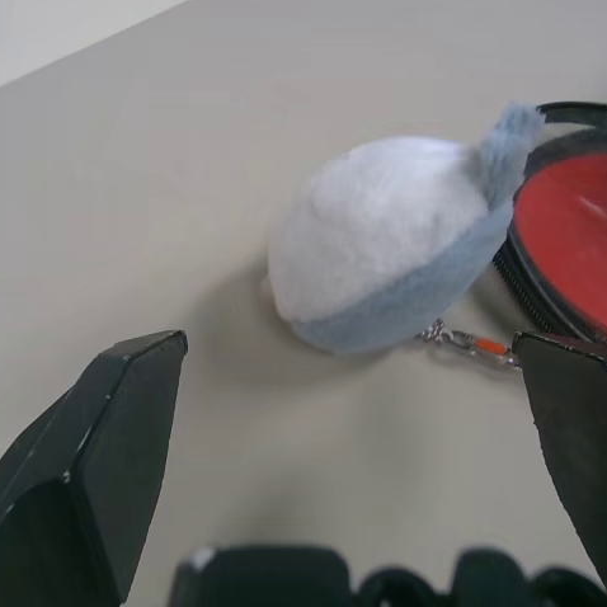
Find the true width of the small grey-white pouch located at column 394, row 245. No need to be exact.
I'd estimate 6 cm.

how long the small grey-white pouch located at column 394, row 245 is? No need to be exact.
It's 9 cm long.

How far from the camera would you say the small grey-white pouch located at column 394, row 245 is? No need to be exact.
Estimated at 14 cm.

